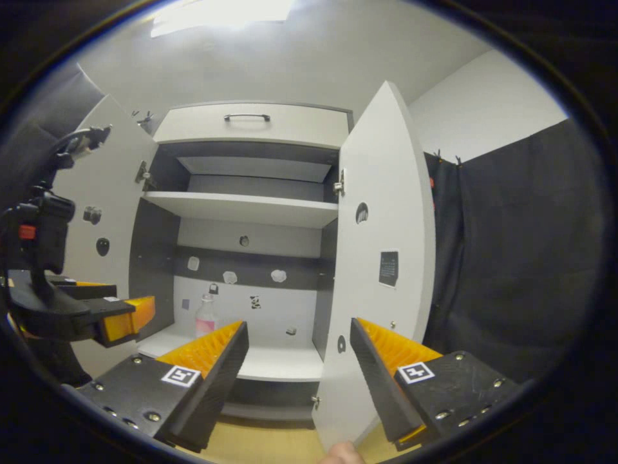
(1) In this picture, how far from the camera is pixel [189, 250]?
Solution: around 608mm
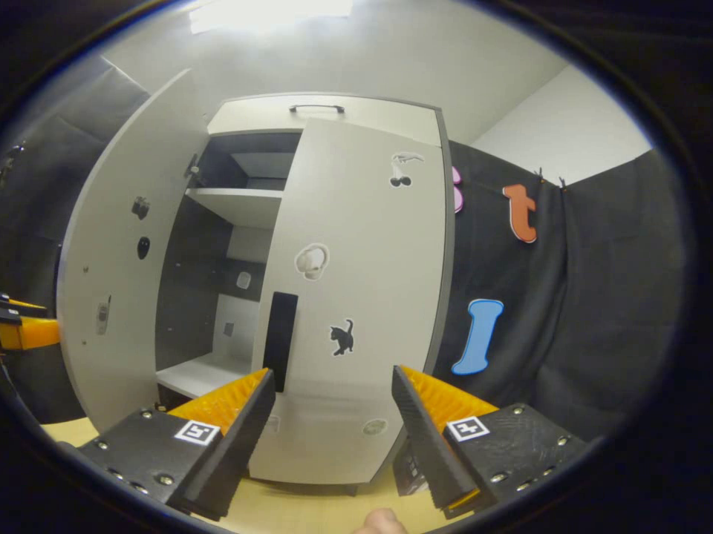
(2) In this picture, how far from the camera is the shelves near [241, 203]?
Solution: around 427mm
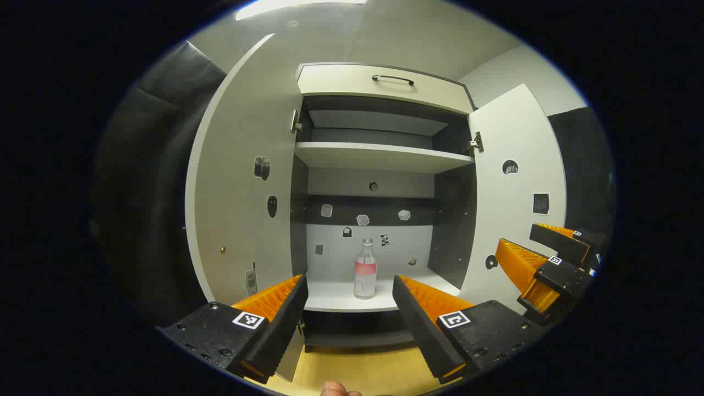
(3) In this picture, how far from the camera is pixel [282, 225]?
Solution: around 315mm
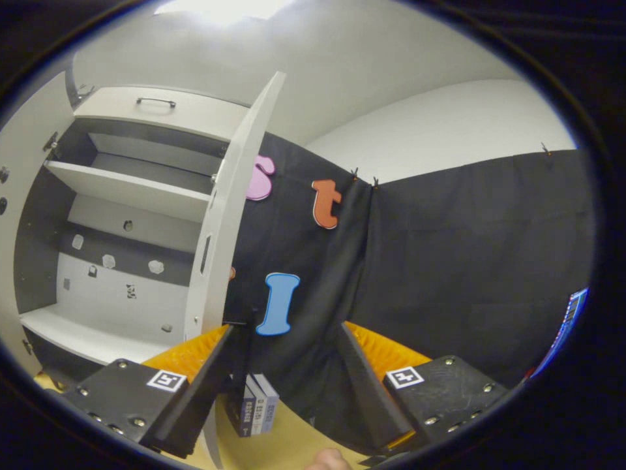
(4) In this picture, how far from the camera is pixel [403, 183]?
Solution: around 1023mm
